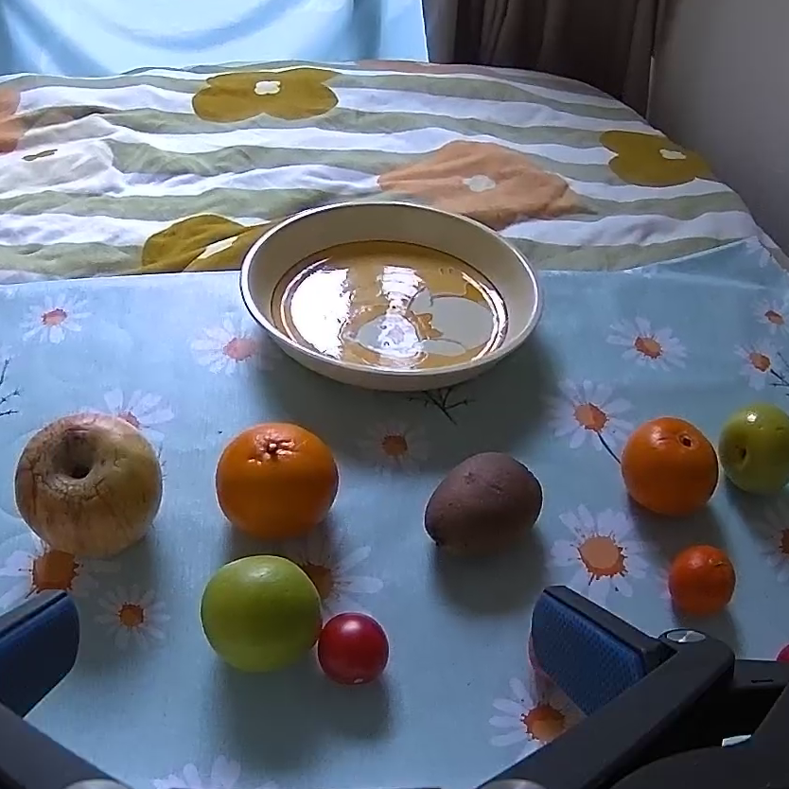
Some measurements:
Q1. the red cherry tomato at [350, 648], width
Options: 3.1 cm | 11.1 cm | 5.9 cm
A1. 3.1 cm

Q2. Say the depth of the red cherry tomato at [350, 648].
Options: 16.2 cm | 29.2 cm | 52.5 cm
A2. 29.2 cm

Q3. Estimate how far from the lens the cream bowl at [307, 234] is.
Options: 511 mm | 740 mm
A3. 511 mm

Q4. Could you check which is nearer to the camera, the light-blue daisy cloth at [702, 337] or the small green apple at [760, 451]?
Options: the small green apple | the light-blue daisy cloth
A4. the small green apple

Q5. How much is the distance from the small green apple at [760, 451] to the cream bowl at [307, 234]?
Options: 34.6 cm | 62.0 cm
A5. 34.6 cm

